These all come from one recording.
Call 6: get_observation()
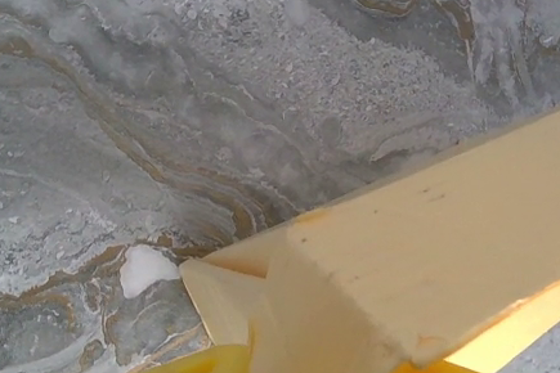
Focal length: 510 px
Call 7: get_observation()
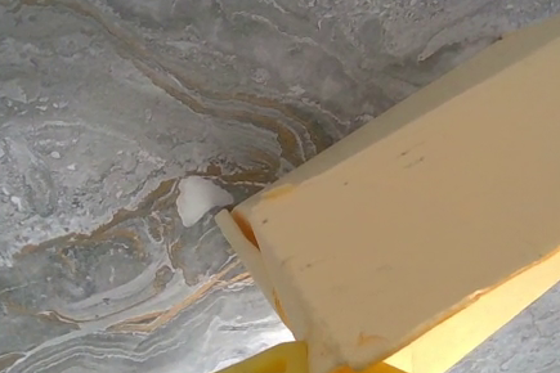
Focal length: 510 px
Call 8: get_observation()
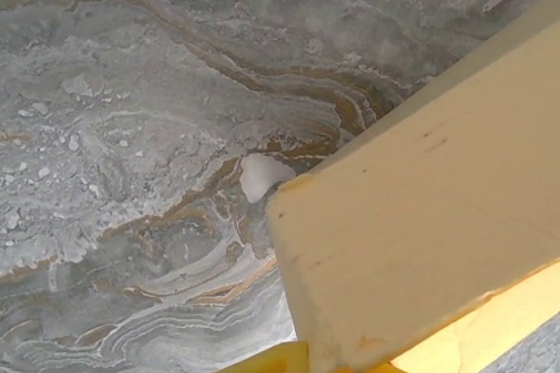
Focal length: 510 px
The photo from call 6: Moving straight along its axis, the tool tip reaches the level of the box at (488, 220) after 1.9 cm.
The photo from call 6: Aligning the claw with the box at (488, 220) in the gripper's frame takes 3.6 cm right and 2.1 cm up.
